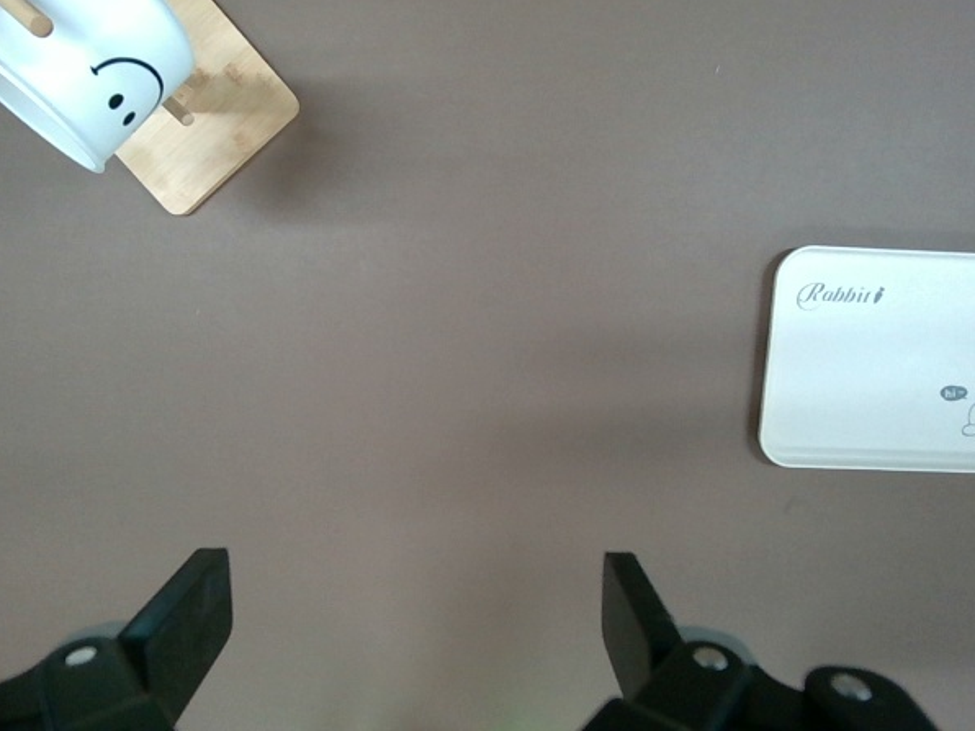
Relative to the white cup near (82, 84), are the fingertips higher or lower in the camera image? In the camera image, the fingertips appear lower than the white cup near (82, 84).
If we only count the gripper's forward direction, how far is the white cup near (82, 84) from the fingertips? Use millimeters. 165 mm.
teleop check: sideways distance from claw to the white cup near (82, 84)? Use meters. About 0.177 m left.
